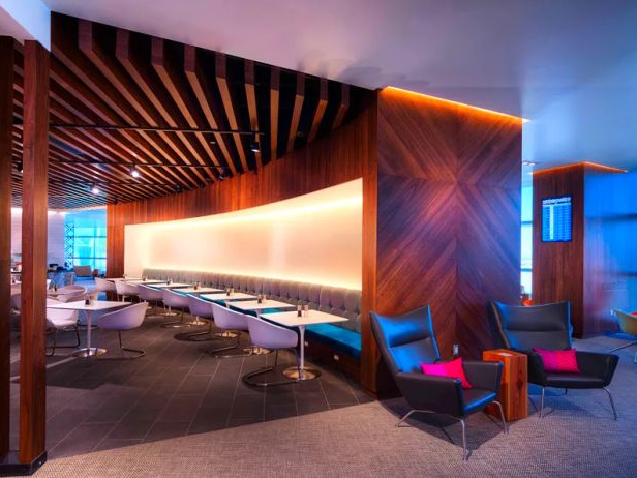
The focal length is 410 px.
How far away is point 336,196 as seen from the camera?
6.39m

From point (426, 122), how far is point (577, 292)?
18.1ft

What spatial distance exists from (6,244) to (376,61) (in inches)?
137

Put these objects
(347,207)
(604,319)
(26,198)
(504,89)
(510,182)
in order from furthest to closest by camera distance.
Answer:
(604,319), (347,207), (510,182), (504,89), (26,198)

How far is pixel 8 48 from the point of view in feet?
10.1

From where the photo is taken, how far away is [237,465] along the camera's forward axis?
3087mm

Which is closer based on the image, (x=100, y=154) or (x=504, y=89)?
(x=504, y=89)

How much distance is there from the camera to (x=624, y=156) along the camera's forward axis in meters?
7.33

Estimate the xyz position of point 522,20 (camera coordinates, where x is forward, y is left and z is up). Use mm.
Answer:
(3167, -1604, 1716)

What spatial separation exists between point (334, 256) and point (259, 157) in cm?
234

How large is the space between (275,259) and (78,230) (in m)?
17.3

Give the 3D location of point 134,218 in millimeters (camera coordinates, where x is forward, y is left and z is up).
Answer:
(13511, 6019, 660)

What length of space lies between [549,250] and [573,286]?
2.81 ft

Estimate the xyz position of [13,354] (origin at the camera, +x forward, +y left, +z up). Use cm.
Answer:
(615, 452, -171)

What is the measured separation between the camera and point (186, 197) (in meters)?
11.3

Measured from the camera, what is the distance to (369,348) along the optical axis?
15.3 feet

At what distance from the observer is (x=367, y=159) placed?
4755mm

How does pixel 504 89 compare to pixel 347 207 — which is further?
pixel 347 207

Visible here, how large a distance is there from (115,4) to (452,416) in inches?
172

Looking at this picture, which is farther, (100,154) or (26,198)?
(100,154)

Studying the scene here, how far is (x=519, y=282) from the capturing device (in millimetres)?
5452

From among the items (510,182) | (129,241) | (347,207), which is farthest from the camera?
(129,241)

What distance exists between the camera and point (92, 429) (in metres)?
3.68
